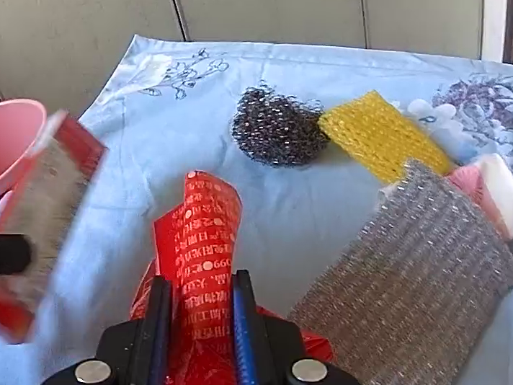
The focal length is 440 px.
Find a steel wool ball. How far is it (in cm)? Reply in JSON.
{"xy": [273, 127], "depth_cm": 27.2}
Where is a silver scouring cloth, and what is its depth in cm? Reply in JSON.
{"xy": [410, 275], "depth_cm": 17.9}
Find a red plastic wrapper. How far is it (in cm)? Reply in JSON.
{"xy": [201, 260], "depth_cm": 12.2}
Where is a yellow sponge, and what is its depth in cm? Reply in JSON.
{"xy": [385, 134], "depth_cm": 26.5}
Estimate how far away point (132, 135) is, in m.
0.378
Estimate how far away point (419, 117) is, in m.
0.307
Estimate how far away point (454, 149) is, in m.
0.272
